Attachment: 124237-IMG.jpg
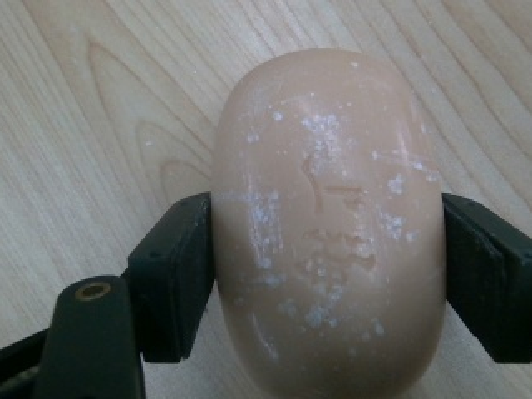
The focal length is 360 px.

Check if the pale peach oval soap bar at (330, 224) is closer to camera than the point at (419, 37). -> Yes
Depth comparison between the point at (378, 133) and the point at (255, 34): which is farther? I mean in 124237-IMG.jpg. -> The point at (255, 34)
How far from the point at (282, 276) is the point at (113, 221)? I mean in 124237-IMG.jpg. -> Roughly 6.7 cm
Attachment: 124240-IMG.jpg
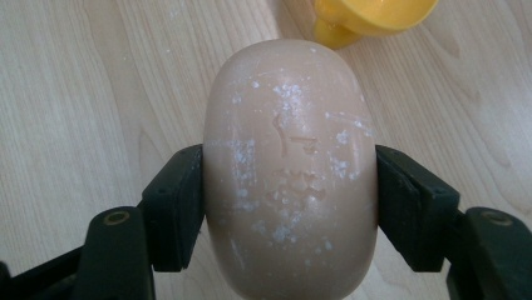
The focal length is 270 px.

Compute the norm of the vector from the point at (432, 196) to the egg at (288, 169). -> Roughly 3.4 cm
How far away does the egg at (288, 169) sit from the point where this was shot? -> Roughly 6.9 cm
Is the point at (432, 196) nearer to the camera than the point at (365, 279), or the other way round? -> The point at (432, 196)
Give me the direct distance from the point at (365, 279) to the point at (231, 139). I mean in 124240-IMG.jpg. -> Roughly 15.0 cm
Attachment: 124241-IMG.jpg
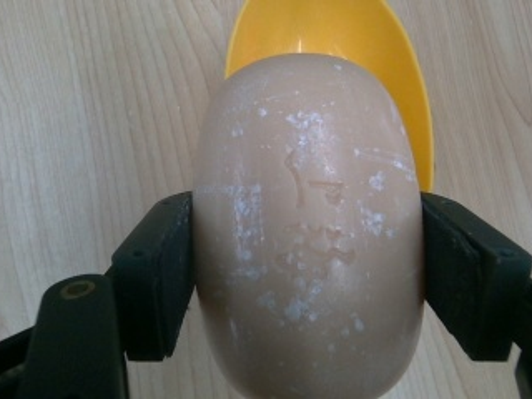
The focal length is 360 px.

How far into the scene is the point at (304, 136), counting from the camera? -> Roughly 7.2 cm
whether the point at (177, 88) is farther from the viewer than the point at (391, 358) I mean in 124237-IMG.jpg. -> Yes
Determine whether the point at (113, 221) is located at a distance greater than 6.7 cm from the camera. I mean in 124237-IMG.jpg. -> Yes
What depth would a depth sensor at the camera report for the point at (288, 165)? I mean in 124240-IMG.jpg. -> Roughly 6.9 cm
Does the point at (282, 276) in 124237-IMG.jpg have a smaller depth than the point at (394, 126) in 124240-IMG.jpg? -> Yes
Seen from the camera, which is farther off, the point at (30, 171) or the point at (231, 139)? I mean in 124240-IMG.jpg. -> The point at (30, 171)
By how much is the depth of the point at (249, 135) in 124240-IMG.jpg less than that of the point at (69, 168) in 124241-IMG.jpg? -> 10.8 cm
